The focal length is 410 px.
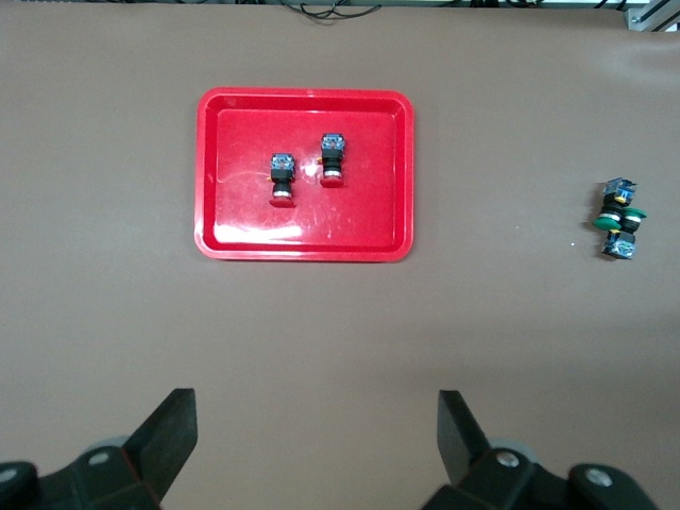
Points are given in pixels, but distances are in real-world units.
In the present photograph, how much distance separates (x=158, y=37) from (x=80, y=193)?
0.281 meters

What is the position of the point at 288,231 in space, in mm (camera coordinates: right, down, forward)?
(-87, -45, 654)

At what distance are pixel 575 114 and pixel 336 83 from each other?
39.8 centimetres

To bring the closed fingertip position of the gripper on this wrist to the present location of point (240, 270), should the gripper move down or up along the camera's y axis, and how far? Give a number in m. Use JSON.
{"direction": "up", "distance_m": 0.045}

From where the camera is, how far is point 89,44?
65.5 cm

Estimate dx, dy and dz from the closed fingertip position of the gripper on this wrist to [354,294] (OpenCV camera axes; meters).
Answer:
(0.028, -0.006, 0.490)

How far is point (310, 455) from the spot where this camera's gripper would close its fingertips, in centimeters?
54.0

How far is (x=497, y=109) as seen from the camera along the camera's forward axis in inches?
26.45

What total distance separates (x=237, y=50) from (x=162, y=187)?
0.253m

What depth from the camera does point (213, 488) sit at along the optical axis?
63.6 centimetres

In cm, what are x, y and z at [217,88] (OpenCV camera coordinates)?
(-19.4, -26.3, 63.0)

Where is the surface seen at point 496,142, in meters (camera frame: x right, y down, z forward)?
(0.250, -0.191, 0.670)

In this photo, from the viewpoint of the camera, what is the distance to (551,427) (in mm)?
656

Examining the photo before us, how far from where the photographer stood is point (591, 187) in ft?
2.202

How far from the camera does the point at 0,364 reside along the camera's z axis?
24.90 inches

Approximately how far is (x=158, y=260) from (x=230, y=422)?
277 mm

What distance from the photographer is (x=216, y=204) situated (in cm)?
65.1

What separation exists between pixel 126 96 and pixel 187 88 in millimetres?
97

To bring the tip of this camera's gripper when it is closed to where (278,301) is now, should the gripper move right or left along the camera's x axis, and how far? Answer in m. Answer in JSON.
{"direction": "left", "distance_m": 0.091}

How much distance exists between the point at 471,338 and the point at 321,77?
1.594ft

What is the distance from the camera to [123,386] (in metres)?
0.637

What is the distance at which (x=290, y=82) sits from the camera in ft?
2.178
